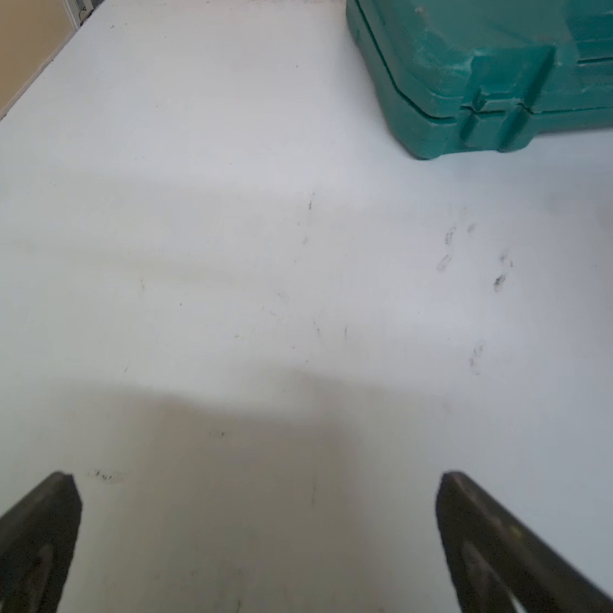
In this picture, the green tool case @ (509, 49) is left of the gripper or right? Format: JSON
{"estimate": "right"}
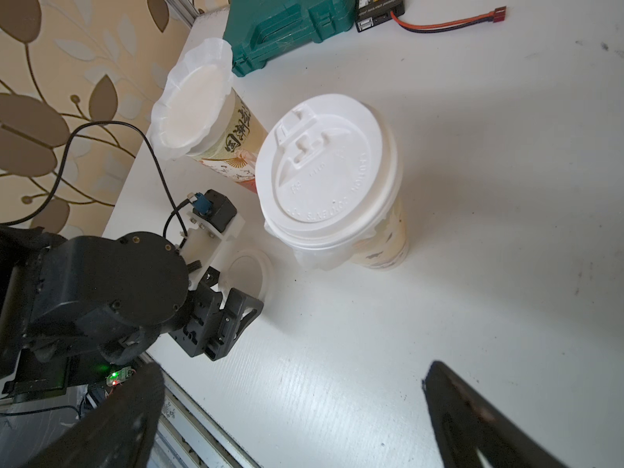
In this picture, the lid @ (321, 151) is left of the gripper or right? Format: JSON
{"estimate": "right"}
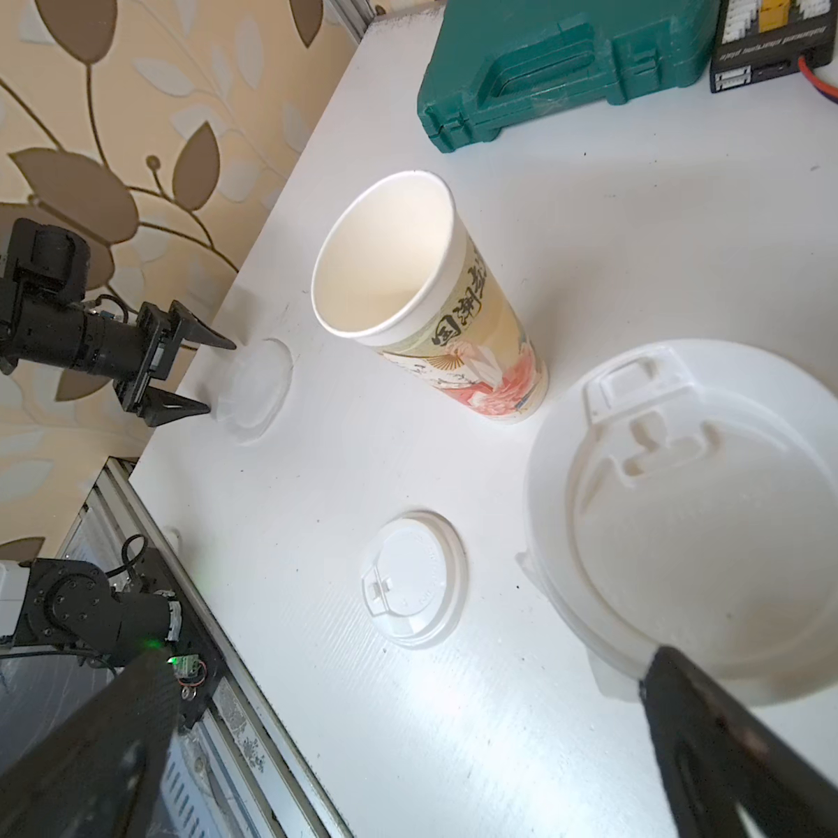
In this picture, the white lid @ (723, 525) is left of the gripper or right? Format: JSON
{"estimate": "right"}
